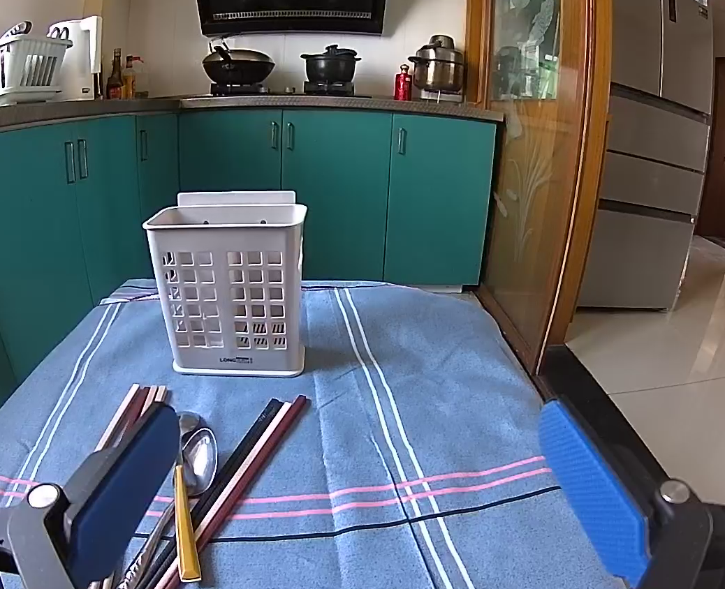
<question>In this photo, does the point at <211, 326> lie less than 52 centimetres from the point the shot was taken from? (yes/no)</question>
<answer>Yes</answer>
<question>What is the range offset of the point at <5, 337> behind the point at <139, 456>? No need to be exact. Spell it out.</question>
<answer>Fifty-four centimetres</answer>
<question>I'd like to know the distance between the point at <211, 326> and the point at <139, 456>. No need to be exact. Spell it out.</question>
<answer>Thirty-two centimetres</answer>
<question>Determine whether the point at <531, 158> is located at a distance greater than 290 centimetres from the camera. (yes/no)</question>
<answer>No</answer>
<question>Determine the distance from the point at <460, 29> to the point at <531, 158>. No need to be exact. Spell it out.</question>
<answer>One hundred two centimetres</answer>
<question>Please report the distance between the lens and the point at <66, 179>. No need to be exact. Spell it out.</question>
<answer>Eighty-one centimetres</answer>
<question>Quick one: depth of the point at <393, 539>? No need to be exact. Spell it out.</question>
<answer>Twenty-five centimetres</answer>
